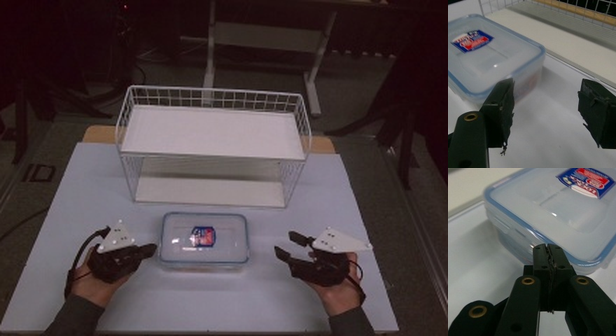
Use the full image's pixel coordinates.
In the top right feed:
| measured depth of the container @ (478, 55) (cm) | 20.3 |
| measured depth of the point at (588, 143) (cm) | 18.9 |
| measured depth of the point at (476, 159) (cm) | 4.9 |
| measured depth of the point at (576, 131) (cm) | 20.1 |
| measured depth of the point at (557, 157) (cm) | 18.0 |
| measured depth of the point at (526, 43) (cm) | 22.1 |
| range to the point at (473, 84) (cm) | 17.1 |
| the point at (567, 136) distance to camera (cm) | 19.7 |
